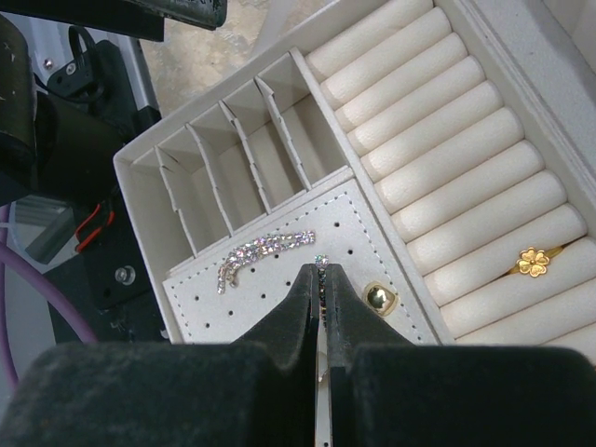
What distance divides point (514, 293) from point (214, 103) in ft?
0.49

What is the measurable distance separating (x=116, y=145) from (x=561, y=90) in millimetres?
260

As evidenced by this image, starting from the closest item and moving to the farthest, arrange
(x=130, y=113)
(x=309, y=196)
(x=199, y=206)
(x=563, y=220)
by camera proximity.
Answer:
(x=563, y=220)
(x=309, y=196)
(x=199, y=206)
(x=130, y=113)

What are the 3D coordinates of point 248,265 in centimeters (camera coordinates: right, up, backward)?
(-2.0, -1.8, -17.0)

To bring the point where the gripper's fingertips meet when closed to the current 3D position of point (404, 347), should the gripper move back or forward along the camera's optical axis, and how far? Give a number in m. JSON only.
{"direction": "back", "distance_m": 0.116}

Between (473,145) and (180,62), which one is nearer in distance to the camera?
(473,145)

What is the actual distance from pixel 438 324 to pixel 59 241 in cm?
29.6

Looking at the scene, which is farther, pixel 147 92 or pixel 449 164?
pixel 147 92

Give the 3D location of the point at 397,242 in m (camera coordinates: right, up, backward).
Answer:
(0.037, -0.007, -0.150)

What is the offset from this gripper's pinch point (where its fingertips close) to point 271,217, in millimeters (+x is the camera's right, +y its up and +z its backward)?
(-20, 20, -22)

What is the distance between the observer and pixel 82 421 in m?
0.03

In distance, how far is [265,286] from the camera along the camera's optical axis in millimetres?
166

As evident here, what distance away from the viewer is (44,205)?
1.068 feet

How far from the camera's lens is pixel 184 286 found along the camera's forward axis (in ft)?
0.59

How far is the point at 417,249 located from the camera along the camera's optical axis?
15.3 centimetres

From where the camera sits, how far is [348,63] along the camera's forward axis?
0.581 ft

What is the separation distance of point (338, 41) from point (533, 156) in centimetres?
9.4

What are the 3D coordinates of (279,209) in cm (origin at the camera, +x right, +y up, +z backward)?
(-0.7, 0.6, -17.0)

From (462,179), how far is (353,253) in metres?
0.05

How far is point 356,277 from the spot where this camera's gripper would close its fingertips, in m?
0.01

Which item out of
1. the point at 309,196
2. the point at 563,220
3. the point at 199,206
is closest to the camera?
the point at 563,220

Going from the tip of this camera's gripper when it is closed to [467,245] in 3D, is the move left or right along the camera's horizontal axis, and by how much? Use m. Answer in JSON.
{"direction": "right", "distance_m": 0.054}

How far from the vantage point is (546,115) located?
133 mm

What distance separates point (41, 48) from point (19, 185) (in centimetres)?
20.8

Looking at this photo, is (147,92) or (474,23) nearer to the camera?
(474,23)

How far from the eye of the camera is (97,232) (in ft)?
0.96

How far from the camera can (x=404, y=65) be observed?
0.548 ft
